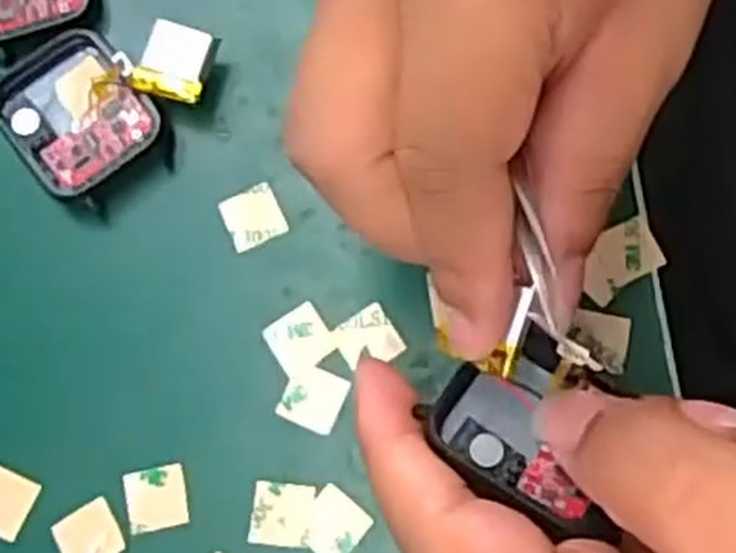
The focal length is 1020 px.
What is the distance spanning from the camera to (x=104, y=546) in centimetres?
26.5

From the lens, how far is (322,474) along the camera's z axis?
0.264 metres

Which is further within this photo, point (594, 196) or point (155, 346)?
point (155, 346)

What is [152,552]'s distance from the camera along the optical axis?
0.264m

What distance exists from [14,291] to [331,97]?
5.13 inches

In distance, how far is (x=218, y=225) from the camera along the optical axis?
28.2cm

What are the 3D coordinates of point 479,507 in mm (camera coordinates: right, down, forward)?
(22, 45, 201)

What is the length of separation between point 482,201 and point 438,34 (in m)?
0.032

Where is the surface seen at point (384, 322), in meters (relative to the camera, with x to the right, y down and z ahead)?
(0.005, 0.012, 0.271)

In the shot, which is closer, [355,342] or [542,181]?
[542,181]

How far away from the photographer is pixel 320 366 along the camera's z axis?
0.270 metres

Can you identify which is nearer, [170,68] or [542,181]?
[542,181]

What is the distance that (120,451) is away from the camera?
270 millimetres

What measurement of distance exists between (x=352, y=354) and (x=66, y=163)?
0.308 feet

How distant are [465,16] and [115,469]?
0.156 meters

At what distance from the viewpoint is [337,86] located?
0.638ft

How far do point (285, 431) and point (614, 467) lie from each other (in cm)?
10.4

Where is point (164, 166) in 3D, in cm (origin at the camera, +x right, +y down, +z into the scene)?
(-5.7, -3.1, 28.7)

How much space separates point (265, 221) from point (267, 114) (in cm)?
3.1

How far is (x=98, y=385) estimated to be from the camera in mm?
275

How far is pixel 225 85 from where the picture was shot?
292 mm
